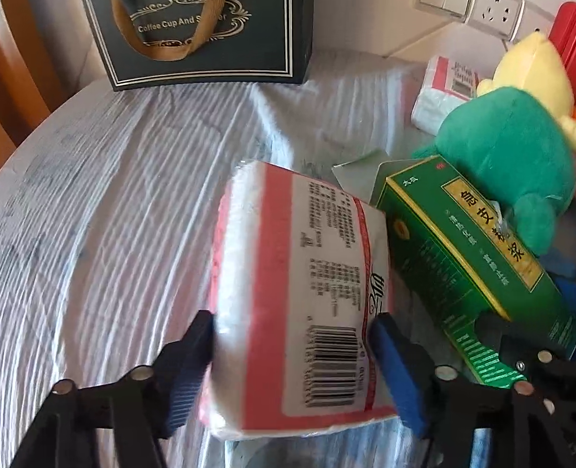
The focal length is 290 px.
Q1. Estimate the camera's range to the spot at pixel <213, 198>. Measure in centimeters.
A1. The camera is 21.0cm from the spot at pixel <213, 198>.

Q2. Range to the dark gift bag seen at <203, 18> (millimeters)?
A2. The camera is 226mm from the dark gift bag seen at <203, 18>.

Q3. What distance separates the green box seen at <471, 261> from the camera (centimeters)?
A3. Approximately 11.9cm.

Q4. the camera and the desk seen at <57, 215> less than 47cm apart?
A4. Yes.

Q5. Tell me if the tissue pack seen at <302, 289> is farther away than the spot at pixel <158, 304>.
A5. No.

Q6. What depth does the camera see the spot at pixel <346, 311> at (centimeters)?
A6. About 10.9cm from the camera.

